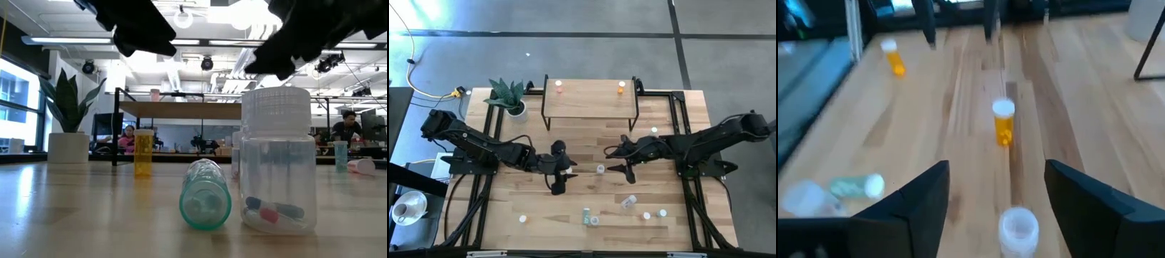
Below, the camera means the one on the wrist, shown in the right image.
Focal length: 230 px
distance from fingertips to the orange bottle located at x=1003, y=122? The gap from the gripper tips to the orange bottle located at x=1003, y=122 is around 16.6 cm.
